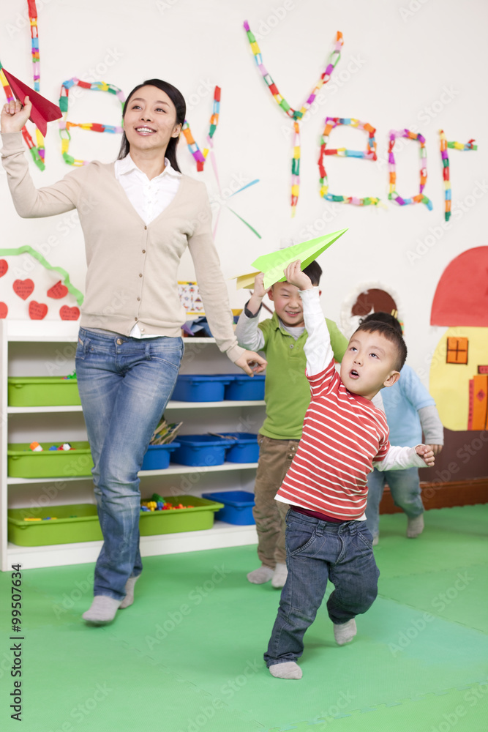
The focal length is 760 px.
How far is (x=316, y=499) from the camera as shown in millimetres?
1930

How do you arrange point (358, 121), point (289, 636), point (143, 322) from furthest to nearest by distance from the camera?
point (358, 121) > point (143, 322) > point (289, 636)

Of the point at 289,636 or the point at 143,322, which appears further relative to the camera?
the point at 143,322

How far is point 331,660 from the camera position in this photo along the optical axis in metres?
2.02

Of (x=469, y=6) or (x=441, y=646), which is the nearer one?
(x=441, y=646)

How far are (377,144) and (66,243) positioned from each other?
71.1 inches

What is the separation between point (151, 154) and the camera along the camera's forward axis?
236cm

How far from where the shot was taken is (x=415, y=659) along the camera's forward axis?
205 cm

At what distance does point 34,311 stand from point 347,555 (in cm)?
176

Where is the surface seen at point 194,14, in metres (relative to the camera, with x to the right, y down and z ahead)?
(-0.22, -1.59, 3.44)

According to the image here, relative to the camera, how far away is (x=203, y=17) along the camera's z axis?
3.46m

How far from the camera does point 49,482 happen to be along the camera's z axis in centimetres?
318

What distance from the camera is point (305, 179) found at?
12.5ft

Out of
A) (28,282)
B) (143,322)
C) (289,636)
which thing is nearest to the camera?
(289,636)

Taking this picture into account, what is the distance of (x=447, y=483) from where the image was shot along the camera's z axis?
4305mm

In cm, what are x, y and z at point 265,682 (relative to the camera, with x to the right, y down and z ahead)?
(5, 77, 186)

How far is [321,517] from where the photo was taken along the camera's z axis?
1.94m

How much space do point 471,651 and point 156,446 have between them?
149cm

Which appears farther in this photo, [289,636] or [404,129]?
[404,129]

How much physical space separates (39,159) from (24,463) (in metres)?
1.23

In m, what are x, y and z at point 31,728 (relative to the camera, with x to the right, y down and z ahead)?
(-0.44, 0.74, 1.57)

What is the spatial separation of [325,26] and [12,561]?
291cm

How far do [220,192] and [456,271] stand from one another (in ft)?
5.11
